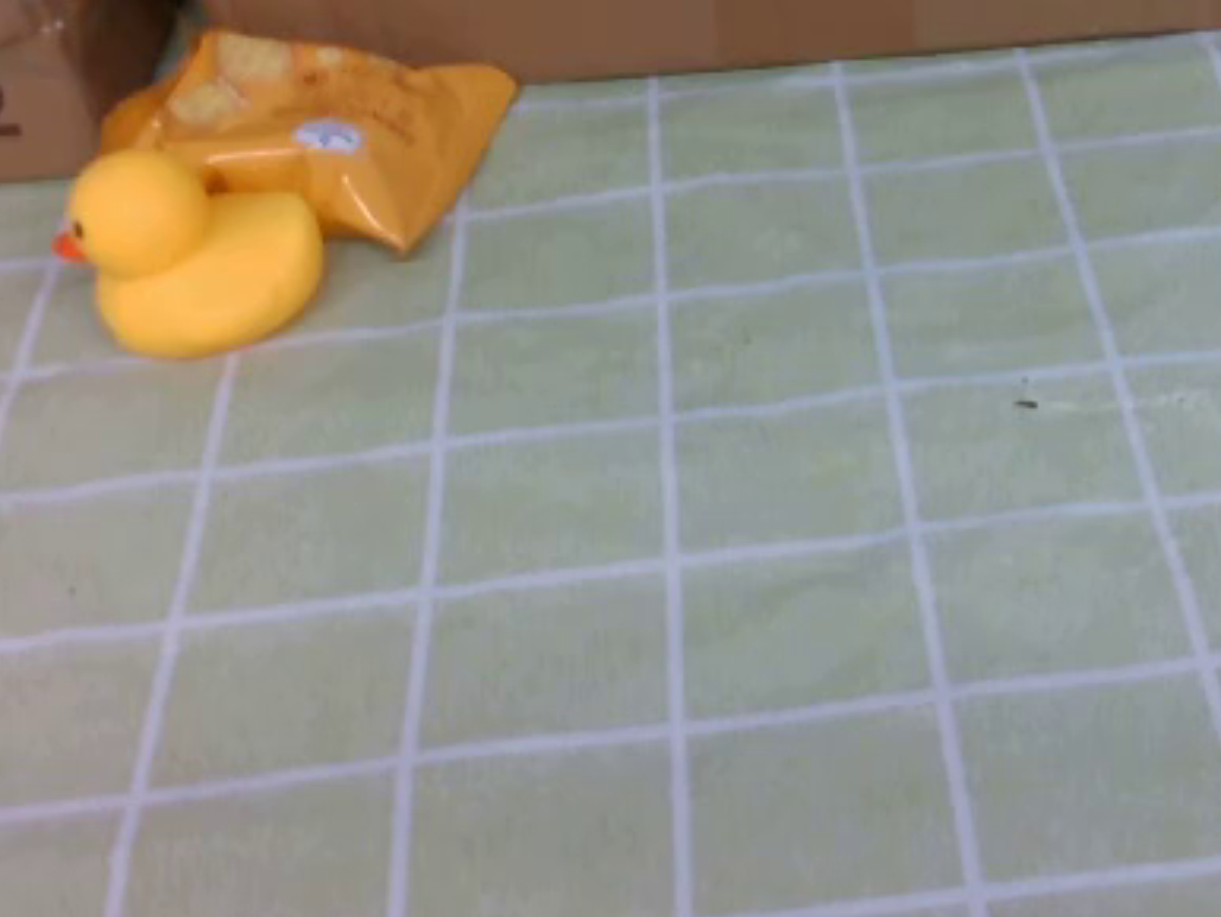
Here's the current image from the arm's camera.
In the real world, how wide is the duck? (Unit: cm)
4 cm
